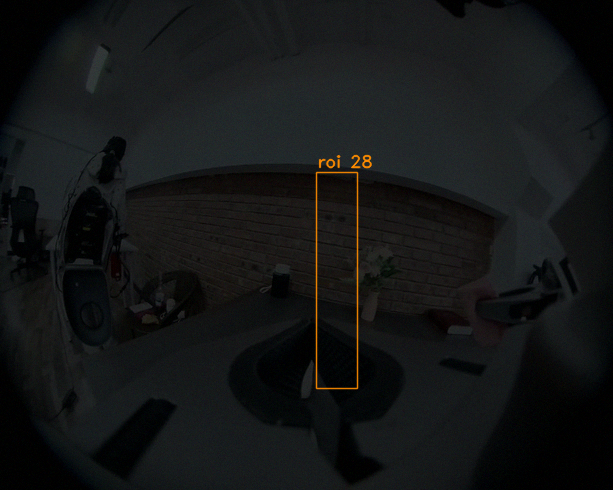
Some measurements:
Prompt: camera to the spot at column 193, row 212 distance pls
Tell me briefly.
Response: Close to 96.6cm.

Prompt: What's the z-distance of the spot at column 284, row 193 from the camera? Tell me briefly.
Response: Close to 81.2cm.

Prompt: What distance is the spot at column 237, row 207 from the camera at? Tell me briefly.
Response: Depth: 87.7cm.

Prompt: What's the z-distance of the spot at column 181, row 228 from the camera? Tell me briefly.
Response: That's 99.3cm.

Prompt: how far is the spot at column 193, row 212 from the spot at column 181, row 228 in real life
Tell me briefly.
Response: I get 20.1cm.

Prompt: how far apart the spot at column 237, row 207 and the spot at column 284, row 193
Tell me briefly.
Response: Straight line: 34.1cm.

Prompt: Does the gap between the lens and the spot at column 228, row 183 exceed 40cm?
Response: yep

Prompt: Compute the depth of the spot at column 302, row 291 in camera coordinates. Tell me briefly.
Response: Around 77.2cm.

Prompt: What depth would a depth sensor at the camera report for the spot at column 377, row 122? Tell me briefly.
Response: I'd estimate 58.1cm.

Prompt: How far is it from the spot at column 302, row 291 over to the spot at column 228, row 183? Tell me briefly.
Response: 88.6cm

